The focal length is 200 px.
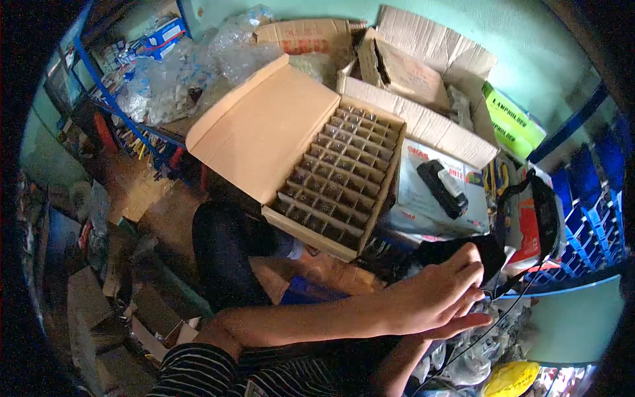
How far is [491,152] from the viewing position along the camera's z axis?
0.292 meters

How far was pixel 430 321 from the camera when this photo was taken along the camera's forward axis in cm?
17.2

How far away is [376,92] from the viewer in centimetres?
31.7

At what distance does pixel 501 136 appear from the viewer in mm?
400

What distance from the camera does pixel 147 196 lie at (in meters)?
1.168

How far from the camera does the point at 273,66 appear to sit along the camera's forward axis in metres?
0.283

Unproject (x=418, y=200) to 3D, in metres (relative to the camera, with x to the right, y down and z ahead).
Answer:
(0.140, -0.006, 0.295)

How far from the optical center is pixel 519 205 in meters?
0.349

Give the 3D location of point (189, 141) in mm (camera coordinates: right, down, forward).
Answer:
(-185, -84, 215)

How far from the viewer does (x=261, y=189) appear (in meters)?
0.259

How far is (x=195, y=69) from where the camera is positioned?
1.322 feet

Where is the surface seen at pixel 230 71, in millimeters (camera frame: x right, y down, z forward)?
(-227, -307, 357)
